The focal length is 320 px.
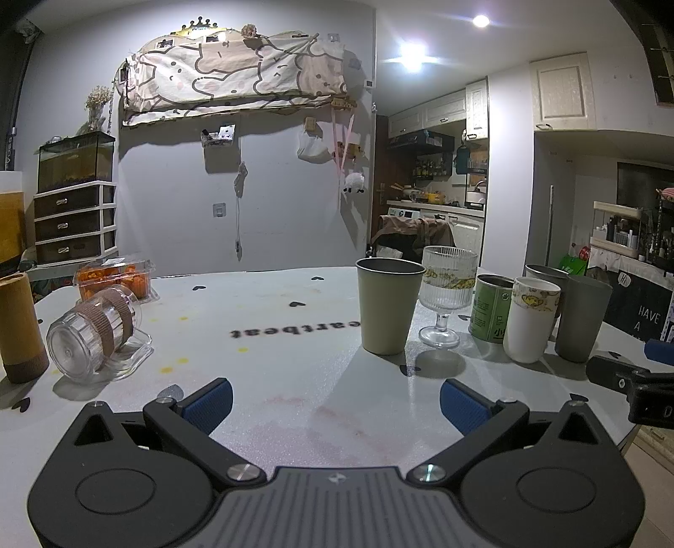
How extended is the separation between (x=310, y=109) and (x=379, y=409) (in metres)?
1.31

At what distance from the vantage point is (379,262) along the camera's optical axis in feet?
1.33

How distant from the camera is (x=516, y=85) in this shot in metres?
1.43

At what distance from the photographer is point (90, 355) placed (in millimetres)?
261

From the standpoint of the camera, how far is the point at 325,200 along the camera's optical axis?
1.34 m

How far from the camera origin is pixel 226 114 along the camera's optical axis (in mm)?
1065

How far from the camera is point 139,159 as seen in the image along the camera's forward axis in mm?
1027

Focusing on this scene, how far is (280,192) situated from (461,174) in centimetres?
233.1

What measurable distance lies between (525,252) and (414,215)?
56.17 inches

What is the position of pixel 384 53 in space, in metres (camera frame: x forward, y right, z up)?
(1.626, 0.333, 1.752)

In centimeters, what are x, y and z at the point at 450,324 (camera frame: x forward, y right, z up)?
(48.4, 18.4, -2.6)

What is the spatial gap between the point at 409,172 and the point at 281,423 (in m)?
3.85

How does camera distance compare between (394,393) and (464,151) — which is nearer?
(394,393)

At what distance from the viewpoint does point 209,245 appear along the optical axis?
1.26 metres

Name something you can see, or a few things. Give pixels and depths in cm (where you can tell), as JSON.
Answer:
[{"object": "olive cup", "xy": [390, 306], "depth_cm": 35.3}, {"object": "ribbed stemmed glass", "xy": [445, 301]}, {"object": "white cup", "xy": [532, 318], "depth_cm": 33.0}, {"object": "white table", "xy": [294, 379], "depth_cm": 32.2}, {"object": "green tin", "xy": [493, 310], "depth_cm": 40.8}, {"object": "bamboo cylinder", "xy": [19, 329]}]

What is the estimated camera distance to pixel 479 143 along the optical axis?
2.06 meters

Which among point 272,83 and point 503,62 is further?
point 503,62

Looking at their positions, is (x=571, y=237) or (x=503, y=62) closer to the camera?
(x=503, y=62)
